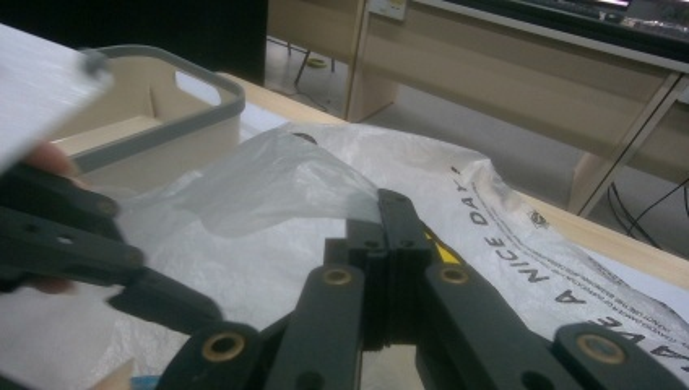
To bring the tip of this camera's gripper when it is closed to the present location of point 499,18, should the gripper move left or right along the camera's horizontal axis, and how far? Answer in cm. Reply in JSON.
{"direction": "right", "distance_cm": 52.1}

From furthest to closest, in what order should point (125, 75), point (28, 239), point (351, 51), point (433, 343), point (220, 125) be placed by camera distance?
point (351, 51) → point (125, 75) → point (220, 125) → point (28, 239) → point (433, 343)

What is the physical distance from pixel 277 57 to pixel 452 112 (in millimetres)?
1324

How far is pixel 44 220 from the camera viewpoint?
0.120 m

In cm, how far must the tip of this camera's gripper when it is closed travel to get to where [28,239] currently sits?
11.3

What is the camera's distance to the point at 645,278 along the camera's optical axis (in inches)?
14.49

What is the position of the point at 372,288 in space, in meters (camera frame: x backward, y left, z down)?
(-0.081, -0.007, 0.021)

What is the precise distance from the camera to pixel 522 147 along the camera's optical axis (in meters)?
2.081

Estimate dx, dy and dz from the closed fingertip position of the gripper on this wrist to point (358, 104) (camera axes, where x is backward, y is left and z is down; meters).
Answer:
(-1.790, -0.068, -0.493)

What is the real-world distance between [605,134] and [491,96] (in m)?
0.436

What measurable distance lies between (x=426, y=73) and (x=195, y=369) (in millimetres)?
1653

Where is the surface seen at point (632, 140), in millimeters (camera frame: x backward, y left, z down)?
(-1276, -1052, -199)

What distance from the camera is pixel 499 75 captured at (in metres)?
1.403

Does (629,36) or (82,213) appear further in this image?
(629,36)

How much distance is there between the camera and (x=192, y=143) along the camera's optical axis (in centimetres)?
32.8

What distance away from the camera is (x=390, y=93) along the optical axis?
216.9 cm

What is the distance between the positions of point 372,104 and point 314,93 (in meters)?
0.409

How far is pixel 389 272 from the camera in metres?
0.080

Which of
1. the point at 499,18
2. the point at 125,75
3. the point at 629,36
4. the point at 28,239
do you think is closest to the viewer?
the point at 28,239

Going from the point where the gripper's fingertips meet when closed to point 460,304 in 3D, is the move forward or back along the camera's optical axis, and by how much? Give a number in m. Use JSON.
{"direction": "back", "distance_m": 0.050}

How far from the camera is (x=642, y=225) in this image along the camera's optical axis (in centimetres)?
154.9

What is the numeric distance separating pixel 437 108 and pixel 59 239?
93.85 inches

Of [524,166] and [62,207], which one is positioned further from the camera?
[524,166]

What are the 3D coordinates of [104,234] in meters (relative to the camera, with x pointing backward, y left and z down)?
(-0.142, 0.097, 0.016)

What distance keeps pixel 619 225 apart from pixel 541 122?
2.035ft

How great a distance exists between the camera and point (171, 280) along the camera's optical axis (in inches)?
6.17

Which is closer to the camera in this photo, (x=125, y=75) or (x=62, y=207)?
(x=62, y=207)
